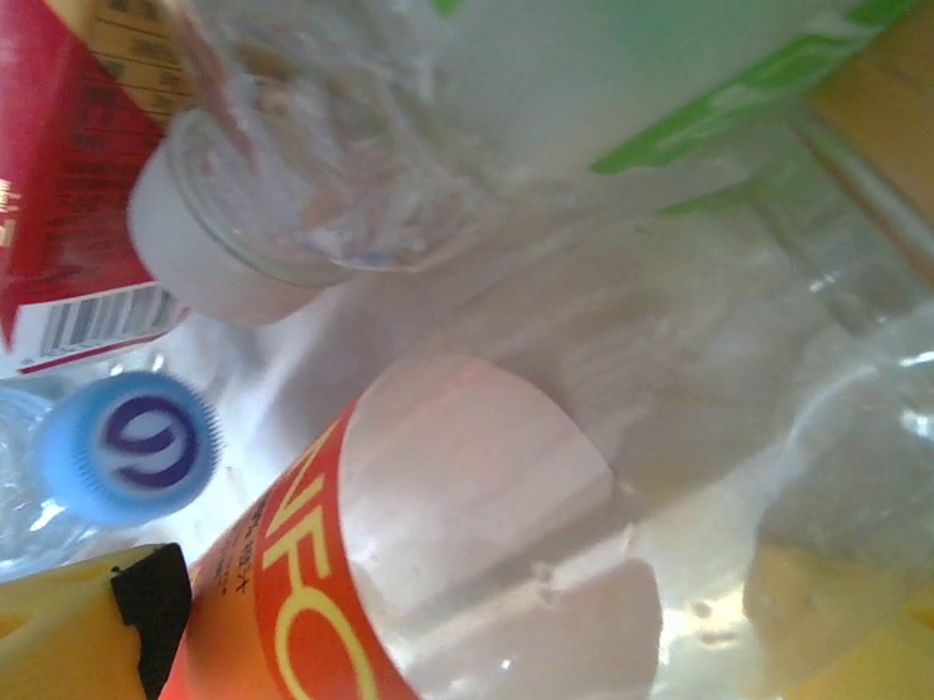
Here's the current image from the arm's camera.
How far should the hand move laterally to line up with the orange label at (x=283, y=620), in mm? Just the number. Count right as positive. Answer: -26
